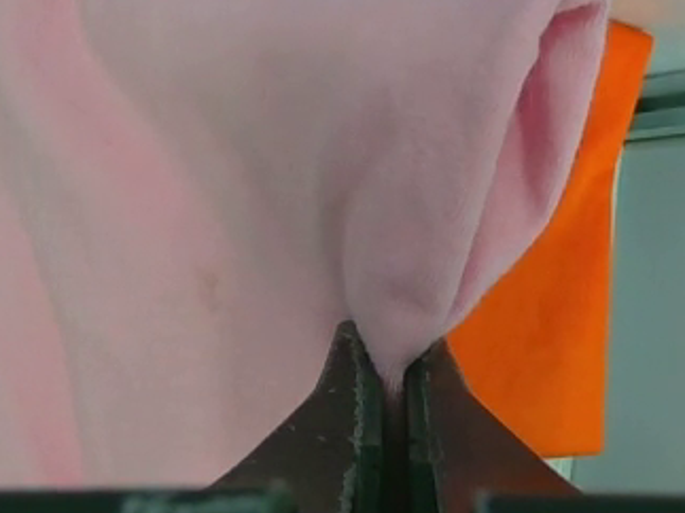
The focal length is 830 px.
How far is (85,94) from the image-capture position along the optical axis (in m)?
0.177

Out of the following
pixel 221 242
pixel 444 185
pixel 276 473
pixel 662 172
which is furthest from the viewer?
pixel 662 172

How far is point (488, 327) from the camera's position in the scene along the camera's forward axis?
339mm

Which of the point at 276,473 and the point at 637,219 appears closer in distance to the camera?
the point at 276,473

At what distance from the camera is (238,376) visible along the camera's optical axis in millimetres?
170

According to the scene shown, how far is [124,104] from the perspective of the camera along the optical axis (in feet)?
0.565

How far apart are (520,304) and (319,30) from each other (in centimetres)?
22.6

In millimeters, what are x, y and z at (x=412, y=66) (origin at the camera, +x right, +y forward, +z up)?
(11, 133, 31)

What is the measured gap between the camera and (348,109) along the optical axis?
0.141 metres

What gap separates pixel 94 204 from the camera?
180 mm

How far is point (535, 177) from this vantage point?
0.439ft

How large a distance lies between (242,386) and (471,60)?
81 mm

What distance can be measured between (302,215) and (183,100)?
35 mm

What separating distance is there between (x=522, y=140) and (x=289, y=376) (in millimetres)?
65

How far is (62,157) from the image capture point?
181 mm

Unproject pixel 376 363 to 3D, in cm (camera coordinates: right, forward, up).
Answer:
(0.5, 12.1, -1.5)

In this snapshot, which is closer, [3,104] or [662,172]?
[3,104]

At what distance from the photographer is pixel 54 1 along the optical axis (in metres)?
0.178

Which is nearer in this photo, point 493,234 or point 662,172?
point 493,234

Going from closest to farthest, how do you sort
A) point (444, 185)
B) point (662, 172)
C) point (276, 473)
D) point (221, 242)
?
point (276, 473), point (444, 185), point (221, 242), point (662, 172)

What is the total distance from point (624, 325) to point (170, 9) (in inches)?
13.88

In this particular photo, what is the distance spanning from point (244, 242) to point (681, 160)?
0.333m

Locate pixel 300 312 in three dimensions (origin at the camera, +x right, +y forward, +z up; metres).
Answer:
(-0.008, 0.159, -0.011)
